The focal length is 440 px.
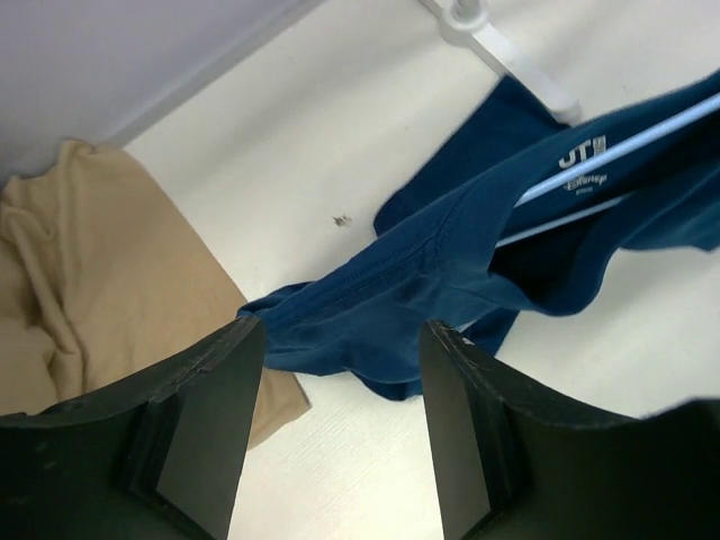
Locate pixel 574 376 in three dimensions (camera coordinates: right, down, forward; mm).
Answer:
(231, 105, 462)

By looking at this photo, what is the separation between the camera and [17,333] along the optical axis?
0.438m

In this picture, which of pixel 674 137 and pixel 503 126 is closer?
pixel 674 137

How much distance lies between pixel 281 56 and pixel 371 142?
174mm

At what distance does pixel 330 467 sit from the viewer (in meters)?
0.462

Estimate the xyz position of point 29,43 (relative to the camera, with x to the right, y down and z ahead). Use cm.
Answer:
(-32.3, -23.2, 43.2)

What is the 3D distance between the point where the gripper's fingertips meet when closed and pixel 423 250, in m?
0.062

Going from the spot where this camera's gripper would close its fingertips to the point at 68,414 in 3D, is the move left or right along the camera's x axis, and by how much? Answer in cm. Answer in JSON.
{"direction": "left", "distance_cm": 3.7}

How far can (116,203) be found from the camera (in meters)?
0.537

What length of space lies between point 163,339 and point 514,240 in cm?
40.7

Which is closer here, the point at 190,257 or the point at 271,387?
the point at 271,387

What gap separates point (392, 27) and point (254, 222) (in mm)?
312

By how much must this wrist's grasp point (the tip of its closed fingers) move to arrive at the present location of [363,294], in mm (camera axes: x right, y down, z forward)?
(9, -9, 60)

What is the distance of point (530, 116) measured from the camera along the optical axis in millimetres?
520

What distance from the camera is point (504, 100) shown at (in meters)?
0.527

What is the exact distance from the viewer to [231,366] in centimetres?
10.8

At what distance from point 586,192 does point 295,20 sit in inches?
20.20

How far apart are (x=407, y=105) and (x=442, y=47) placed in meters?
0.093

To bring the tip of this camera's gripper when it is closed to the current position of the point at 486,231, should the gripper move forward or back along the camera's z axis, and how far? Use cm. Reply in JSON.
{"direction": "forward", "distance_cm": 3.1}

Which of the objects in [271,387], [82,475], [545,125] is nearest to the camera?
[82,475]

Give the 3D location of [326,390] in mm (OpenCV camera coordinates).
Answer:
(-31, 124, 479)

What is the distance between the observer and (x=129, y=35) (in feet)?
1.603

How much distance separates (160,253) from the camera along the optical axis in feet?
1.710

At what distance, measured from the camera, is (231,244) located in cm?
52.3

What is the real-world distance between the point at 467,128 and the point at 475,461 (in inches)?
19.82

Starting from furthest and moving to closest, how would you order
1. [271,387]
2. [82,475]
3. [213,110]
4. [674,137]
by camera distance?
1. [213,110]
2. [271,387]
3. [674,137]
4. [82,475]
